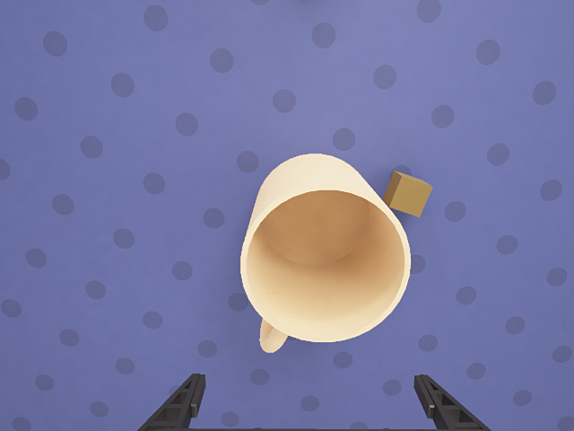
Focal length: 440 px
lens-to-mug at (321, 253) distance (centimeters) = 33.8
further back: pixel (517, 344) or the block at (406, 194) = pixel (517, 344)
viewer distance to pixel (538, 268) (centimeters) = 34.6
